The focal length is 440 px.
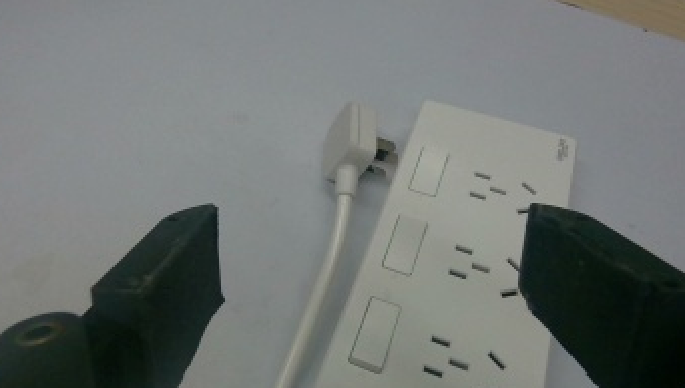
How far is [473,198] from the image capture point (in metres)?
0.217

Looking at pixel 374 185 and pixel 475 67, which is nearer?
pixel 374 185

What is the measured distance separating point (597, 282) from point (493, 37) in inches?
10.97

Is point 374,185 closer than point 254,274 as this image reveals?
No

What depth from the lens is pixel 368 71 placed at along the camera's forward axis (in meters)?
0.299

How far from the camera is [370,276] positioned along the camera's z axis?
0.195 meters

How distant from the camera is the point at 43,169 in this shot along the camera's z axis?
0.841ft

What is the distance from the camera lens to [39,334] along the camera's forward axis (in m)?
0.060

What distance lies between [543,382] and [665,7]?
32.5 centimetres

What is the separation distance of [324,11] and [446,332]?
255 millimetres

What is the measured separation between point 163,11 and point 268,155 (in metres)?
0.169

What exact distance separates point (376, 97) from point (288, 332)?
0.522ft

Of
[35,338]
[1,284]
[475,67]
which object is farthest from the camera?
[475,67]

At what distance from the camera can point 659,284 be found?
0.067 meters

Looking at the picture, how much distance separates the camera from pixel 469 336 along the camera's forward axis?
181 mm

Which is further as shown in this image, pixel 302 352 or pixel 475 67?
pixel 475 67

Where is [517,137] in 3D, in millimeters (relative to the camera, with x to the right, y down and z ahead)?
(93, -30, 236)

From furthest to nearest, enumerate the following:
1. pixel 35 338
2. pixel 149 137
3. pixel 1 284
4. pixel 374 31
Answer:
pixel 374 31
pixel 149 137
pixel 1 284
pixel 35 338

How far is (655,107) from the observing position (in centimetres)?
28.0

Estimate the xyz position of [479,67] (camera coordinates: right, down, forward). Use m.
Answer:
(0.092, -0.086, 0.301)

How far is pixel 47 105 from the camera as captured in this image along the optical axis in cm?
28.5

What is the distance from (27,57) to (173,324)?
0.331 meters

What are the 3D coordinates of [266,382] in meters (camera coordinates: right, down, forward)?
(-0.035, 0.085, 0.194)
